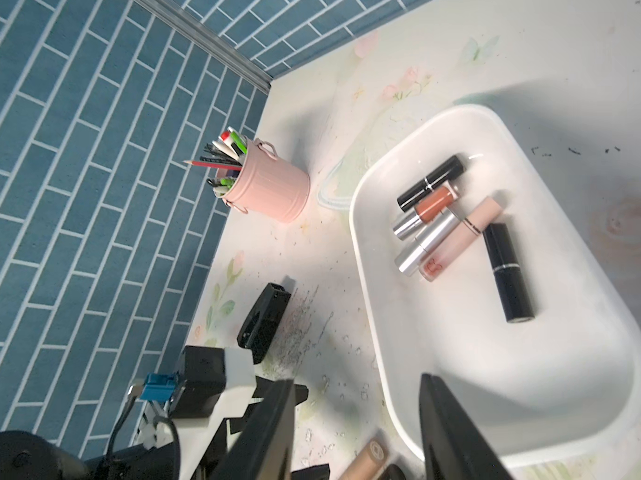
**Question:** To put the lipstick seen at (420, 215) at the image centre by turning the camera, should the camera turn left or right?
**Answer:** right

**Question:** To shove the lipstick toward the middle of the image, which side of it do you press on, right or left?
**Answer:** right

